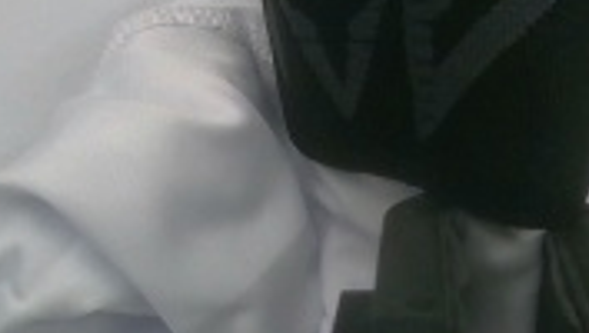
- how far away is the surface at (410, 161) from the camera in this shot
Give it in meters. Number only.
= 0.092
- how far away is the surface at (514, 134) from the camera in this shot
Give it in meters. Number only.
= 0.084
- how far away is the surface at (64, 201) from the camera in this shot
Give it in meters. Number only.
= 0.086
